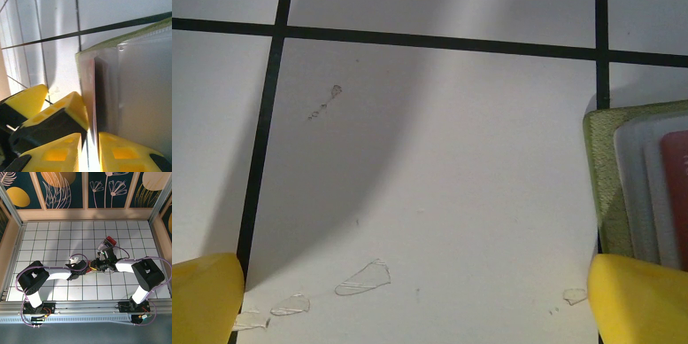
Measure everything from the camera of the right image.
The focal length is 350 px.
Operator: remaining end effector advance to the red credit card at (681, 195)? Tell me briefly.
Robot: It's 8mm.
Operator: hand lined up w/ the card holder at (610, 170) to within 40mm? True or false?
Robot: False
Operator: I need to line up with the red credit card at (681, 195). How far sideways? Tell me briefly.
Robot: Maybe 71mm to the right.
